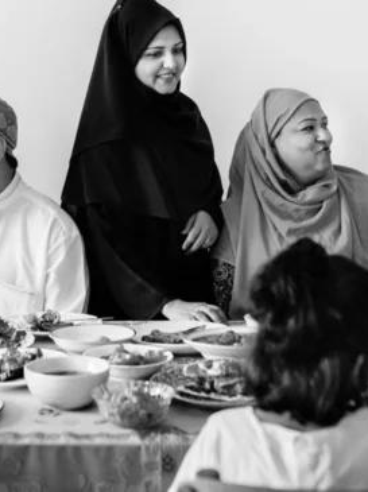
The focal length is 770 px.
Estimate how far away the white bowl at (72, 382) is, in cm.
140.8
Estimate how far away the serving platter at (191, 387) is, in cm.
149.4
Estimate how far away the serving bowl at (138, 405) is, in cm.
132.6
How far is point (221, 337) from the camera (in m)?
1.843
